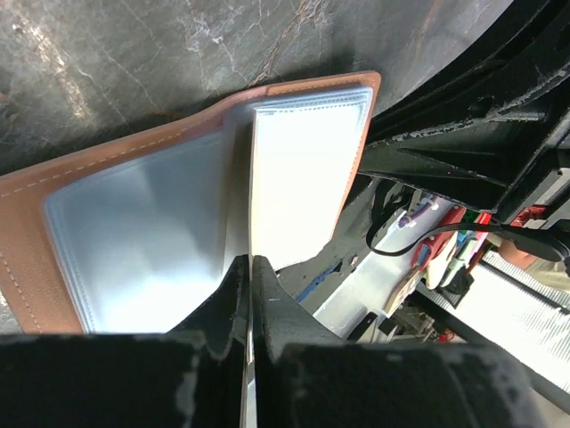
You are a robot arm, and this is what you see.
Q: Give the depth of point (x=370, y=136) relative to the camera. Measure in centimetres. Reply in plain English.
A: Point (x=370, y=136) sits about 19.4 cm away.
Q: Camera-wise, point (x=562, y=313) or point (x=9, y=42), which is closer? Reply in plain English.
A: Point (x=9, y=42), by the look of it.
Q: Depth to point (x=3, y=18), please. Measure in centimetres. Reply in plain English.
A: It's 7.3 cm away.
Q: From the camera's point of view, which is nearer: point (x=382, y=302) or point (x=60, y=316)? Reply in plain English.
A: Point (x=60, y=316) is in front.
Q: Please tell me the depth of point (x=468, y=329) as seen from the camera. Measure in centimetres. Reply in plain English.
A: It's roughly 372.3 cm from the lens.
